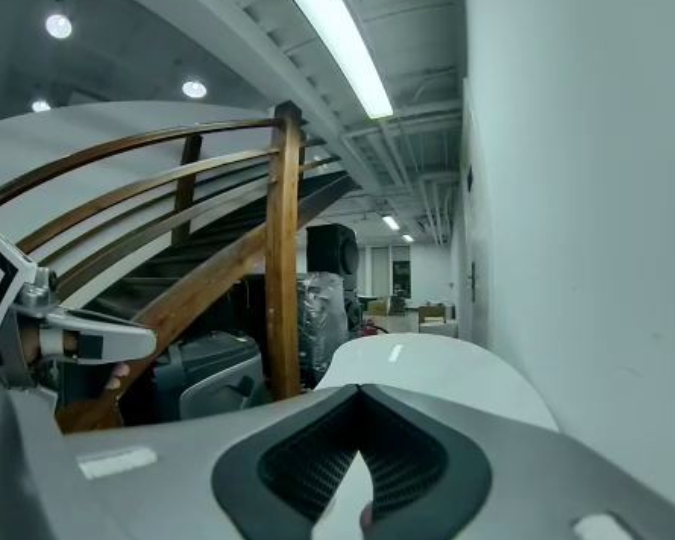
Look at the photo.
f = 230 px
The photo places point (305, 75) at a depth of 4.7 feet.
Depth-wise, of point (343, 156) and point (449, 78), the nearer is point (449, 78).
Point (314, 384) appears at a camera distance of 6.0 feet.
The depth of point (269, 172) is 4.8 feet.
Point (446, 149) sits 6.7 feet from the camera.
